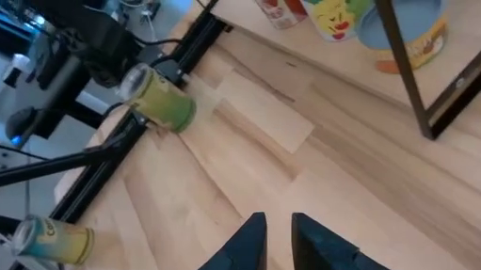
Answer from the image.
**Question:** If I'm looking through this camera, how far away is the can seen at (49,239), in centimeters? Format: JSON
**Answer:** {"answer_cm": 48.1}

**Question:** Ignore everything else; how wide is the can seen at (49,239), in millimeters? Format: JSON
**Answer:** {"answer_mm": 60}

